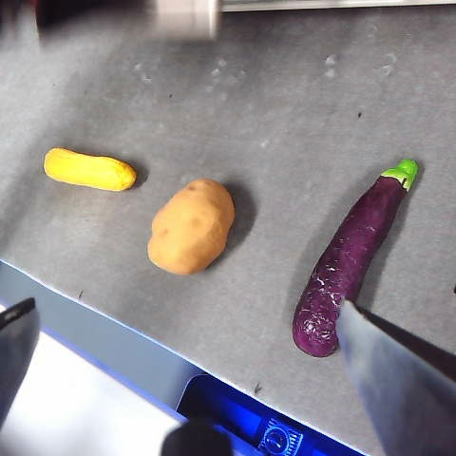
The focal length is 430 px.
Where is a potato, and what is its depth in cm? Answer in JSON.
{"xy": [192, 225], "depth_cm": 36.0}
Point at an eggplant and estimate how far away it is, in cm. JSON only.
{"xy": [339, 271], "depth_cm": 30.7}
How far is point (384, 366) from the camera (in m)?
0.10
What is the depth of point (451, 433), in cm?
8.4
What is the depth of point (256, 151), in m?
0.42
